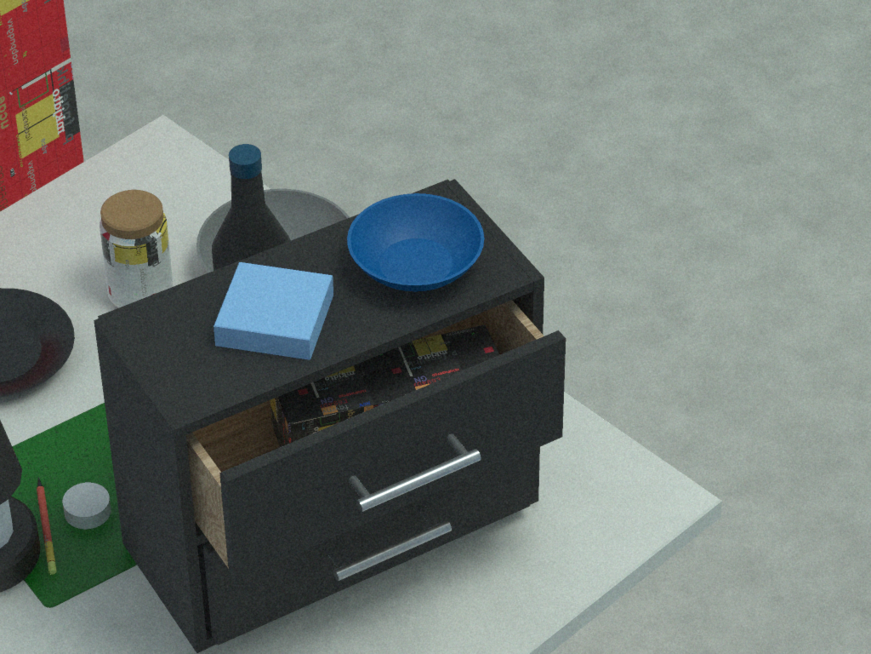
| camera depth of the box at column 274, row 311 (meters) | 2.4 |
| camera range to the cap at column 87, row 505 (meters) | 2.6 |
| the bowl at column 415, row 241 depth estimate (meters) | 2.5 |
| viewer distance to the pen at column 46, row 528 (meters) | 2.6 |
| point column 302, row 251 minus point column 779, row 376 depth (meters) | -1.4 |
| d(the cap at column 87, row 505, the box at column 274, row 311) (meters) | 0.4 |
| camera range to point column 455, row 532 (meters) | 2.6 |
